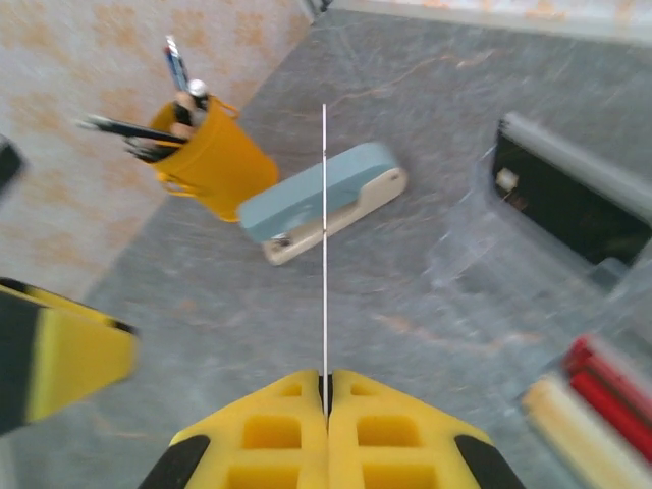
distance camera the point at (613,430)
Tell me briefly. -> 18.5 cm from the camera.
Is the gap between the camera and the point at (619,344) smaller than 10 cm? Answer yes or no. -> No.
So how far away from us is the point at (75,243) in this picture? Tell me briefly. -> 53.3 cm from the camera.
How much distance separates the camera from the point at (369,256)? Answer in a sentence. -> It's about 35.6 cm away.
